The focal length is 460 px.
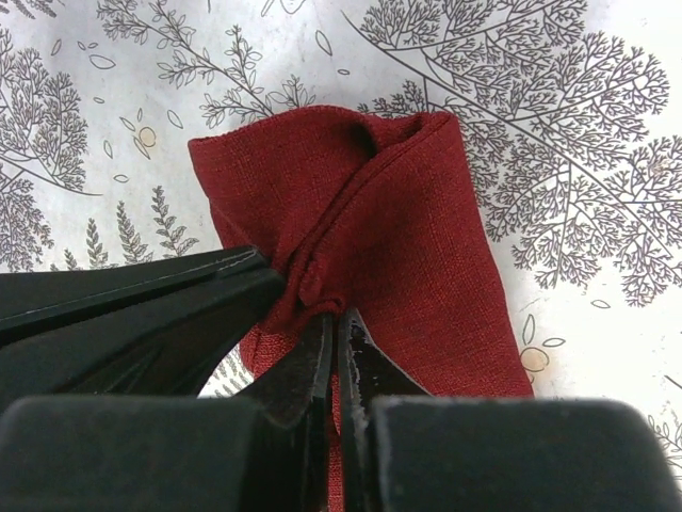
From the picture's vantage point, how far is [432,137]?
0.133 metres

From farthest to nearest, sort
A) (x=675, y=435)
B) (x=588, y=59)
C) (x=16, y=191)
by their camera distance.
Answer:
(x=16, y=191) > (x=675, y=435) > (x=588, y=59)

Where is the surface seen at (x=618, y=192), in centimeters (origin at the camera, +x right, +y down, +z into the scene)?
(8.4, -1.9, 13.9)

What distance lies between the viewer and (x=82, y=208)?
0.191m

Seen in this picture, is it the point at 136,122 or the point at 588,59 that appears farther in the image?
the point at 136,122

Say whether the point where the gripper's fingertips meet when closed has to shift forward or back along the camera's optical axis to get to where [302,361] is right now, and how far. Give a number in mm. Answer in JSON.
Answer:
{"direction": "back", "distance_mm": 52}

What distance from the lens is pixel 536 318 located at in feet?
0.507

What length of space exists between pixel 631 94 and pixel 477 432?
0.137 m

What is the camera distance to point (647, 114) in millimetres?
132

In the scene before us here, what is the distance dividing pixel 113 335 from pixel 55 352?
0.010 metres

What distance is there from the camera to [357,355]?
10.0 centimetres

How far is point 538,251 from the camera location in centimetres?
14.9

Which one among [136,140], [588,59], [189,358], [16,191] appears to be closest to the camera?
[189,358]

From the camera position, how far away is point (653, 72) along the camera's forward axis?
5.08 inches

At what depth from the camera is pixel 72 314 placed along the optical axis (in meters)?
0.090

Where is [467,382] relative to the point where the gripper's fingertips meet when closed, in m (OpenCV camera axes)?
(0.044, 0.022, 0.005)

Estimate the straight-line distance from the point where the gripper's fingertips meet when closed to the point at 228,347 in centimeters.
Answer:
3.9

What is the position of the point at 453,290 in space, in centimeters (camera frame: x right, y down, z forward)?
(3.5, 1.1, 14.3)

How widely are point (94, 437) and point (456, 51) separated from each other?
142 mm

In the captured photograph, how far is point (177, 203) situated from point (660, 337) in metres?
0.175

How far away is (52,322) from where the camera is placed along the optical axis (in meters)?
0.088

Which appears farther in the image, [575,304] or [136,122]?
[136,122]

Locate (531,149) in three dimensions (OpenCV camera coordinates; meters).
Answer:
(0.059, -0.033, 0.142)

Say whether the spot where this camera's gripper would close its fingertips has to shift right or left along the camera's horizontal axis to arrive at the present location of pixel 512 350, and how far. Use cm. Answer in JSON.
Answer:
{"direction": "right", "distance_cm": 5.8}

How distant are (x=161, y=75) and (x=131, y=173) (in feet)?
0.131
